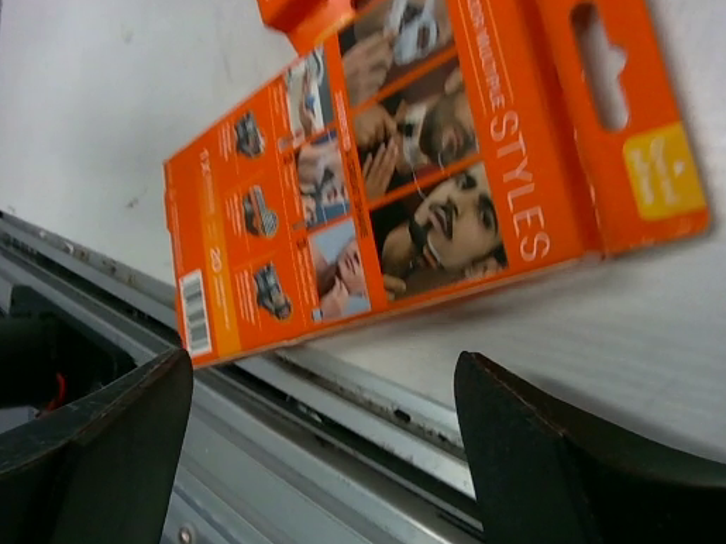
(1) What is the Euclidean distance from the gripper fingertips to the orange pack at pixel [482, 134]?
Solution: It's 0.074 m.
